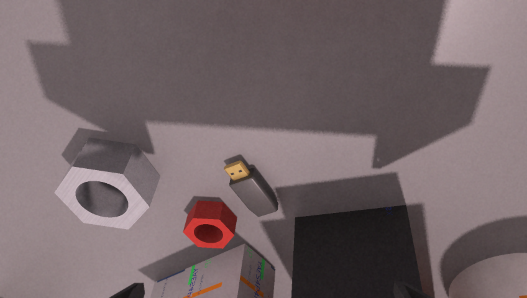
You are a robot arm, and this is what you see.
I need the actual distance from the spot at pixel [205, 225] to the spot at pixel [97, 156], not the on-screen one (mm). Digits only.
59
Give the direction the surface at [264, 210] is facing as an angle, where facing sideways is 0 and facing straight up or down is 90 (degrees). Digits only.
85
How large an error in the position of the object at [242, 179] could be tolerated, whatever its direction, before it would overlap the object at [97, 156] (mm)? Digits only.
29
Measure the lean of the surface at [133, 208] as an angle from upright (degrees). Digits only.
90
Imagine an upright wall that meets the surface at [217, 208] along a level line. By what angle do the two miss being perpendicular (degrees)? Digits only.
90
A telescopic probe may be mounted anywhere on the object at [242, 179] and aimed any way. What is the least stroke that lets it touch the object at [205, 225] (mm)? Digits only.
11
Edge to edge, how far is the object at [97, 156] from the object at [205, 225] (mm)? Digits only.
19
